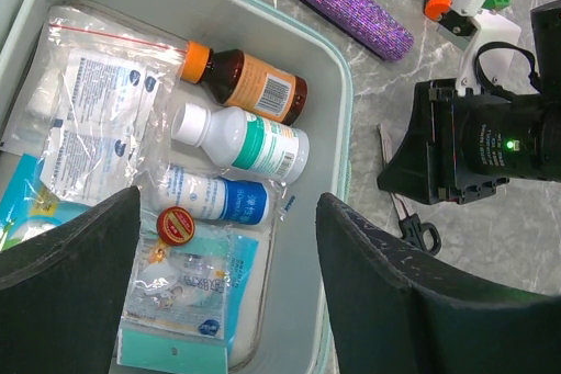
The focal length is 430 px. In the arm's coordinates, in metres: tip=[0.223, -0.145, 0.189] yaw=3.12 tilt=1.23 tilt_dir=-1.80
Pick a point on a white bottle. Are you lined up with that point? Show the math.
White bottle: pixel (237, 138)
Spot straight below the gripper: (124, 234)
Error right in the image ~ 0.070 m
Error up in the image ~ 0.071 m
Image right, in the arm's axes = (cos(yaw), sin(yaw)) = (cos(3.12), sin(3.12)) = (-1.000, 0.022)
Image up, in the arm's axes = (-sin(yaw), cos(yaw)) = (-0.022, -1.000)
Move = error right * image right + error up * image up = 0.070 * (-1.000, 0.022) + 0.071 * (-0.022, -1.000) = (-0.072, -0.069) m
Target = tip + move = (0.223, -0.145) + (-0.072, -0.069) = (0.151, -0.214) m
Distance to move = sqrt((-0.072)**2 + (-0.069)**2) = 0.100 m
Lined up (within 0.02 m)? 0.100 >= 0.02, so no
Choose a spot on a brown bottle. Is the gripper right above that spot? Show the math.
Brown bottle: pixel (242, 81)
Spot straight below the gripper: (124, 234)
Error right in the image ~ 0.073 m
Error up in the image ~ 0.115 m
Image right, in the arm's axes = (cos(yaw), sin(yaw)) = (cos(3.12), sin(3.12)) = (-1.000, 0.022)
Image up, in the arm's axes = (-sin(yaw), cos(yaw)) = (-0.022, -1.000)
Move = error right * image right + error up * image up = 0.073 * (-1.000, 0.022) + 0.115 * (-0.022, -1.000) = (-0.076, -0.113) m
Target = tip + move = (0.223, -0.145) + (-0.076, -0.113) = (0.147, -0.258) m
Distance to move = sqrt((-0.076)**2 + (-0.113)**2) = 0.136 m
Lined up (within 0.02 m)? 0.136 >= 0.02, so no
